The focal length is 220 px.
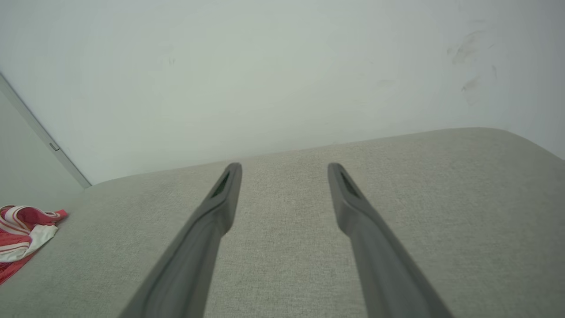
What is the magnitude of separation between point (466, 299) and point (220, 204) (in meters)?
0.236

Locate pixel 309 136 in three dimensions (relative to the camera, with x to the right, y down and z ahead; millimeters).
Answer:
(86, -61, 659)

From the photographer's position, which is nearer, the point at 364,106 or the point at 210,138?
the point at 364,106

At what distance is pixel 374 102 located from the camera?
1.916ft

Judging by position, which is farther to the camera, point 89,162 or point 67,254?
point 89,162

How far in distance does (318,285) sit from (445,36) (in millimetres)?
602

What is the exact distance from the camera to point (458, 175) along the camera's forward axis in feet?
0.993

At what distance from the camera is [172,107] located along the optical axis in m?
0.674

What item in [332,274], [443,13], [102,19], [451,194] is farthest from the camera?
[102,19]

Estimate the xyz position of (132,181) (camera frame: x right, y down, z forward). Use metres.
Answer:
(-0.397, 0.069, 0.571)

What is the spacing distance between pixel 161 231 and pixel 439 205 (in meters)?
0.404

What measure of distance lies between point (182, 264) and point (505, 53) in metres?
0.760

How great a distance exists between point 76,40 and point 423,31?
95.4cm

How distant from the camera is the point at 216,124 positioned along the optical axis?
26.79 inches

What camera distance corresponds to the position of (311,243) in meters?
0.260

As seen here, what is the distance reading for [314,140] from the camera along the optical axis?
66.4 centimetres

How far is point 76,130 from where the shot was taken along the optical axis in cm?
77.7

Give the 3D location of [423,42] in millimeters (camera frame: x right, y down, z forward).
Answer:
(338, -270, 500)

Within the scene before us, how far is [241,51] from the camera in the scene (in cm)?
56.6

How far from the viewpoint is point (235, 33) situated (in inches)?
21.61

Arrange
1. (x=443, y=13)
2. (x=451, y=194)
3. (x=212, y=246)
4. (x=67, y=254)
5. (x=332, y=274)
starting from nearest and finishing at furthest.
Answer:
(x=212, y=246), (x=332, y=274), (x=451, y=194), (x=67, y=254), (x=443, y=13)

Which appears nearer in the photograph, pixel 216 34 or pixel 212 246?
pixel 212 246

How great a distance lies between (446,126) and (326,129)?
0.329 meters
